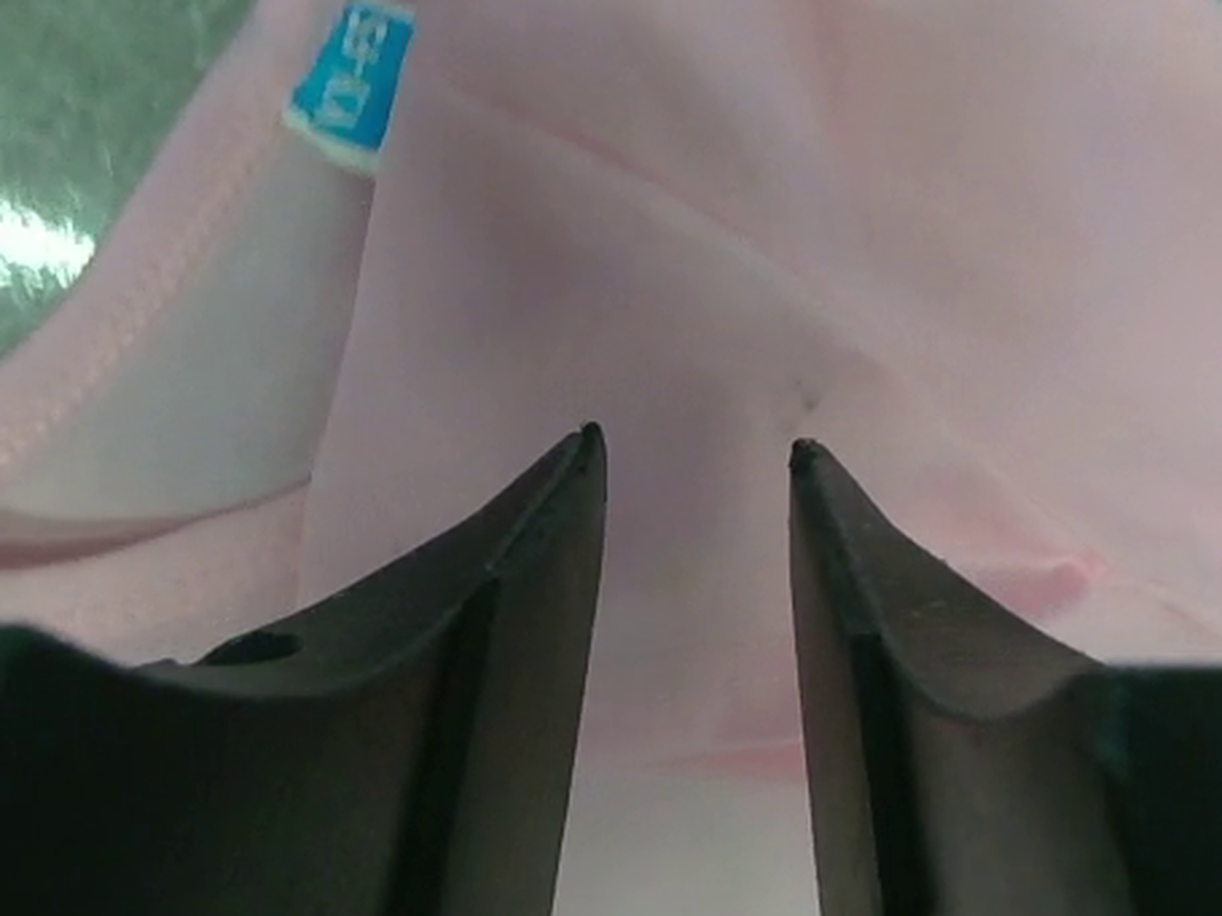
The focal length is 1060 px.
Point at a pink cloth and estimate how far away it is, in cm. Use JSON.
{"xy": [828, 116], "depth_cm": 18.8}
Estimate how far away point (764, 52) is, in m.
0.180
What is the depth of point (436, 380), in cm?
17.8
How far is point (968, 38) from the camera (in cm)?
19.3
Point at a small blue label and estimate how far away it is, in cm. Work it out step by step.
Location: (345, 103)
Endpoints: (326, 151), (376, 1)
Apparent size = √((376 − 326)² + (151 − 1)²) = 158 px
True size ≈ 2.4 cm
Distance from the camera = focal length × true size / apparent size = 1060 × 2.4 / 158 = 16.1 cm
